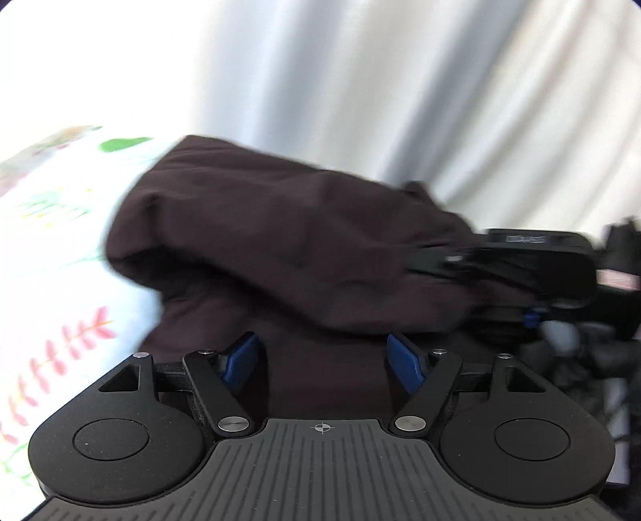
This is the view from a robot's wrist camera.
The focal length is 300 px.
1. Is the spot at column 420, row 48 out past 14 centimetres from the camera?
yep
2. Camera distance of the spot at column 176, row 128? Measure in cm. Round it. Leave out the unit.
40
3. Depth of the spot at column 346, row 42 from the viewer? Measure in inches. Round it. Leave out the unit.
12
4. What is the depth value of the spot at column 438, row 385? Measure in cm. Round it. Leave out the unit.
7
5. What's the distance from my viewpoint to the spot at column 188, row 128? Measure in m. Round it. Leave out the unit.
0.41
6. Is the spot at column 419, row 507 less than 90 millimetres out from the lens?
yep
